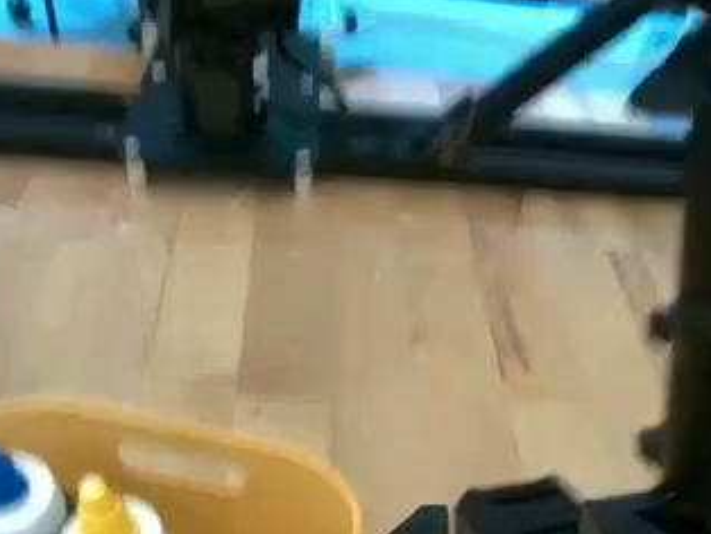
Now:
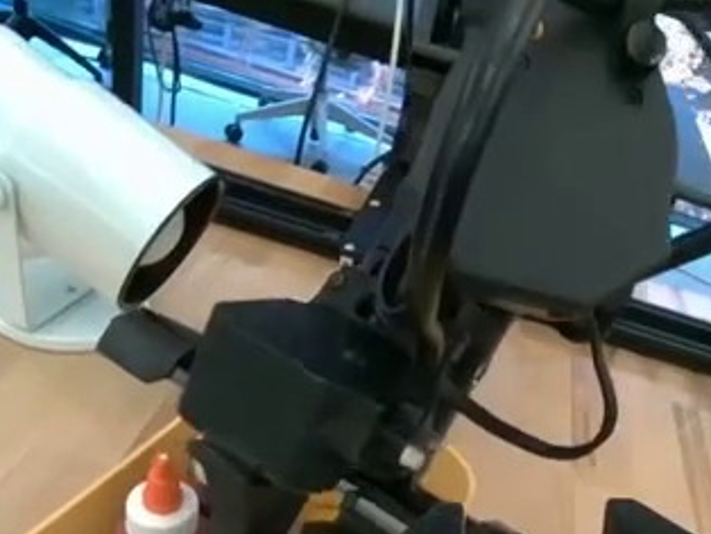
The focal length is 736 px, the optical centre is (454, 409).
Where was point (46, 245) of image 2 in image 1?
out of view
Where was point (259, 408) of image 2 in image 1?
moved
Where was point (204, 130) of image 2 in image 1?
out of view
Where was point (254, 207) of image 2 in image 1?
out of view
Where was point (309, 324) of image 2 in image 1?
moved
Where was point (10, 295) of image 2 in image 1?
out of view
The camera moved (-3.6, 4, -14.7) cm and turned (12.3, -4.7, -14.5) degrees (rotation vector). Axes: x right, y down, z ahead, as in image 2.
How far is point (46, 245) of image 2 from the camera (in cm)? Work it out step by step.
Match in image 1: out of view, so can't triangulate
Estimated depth ≈ 43.7 cm
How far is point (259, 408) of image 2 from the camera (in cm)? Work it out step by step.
Match in image 1: it moved, so can't triangulate
Estimated depth ≈ 18.8 cm
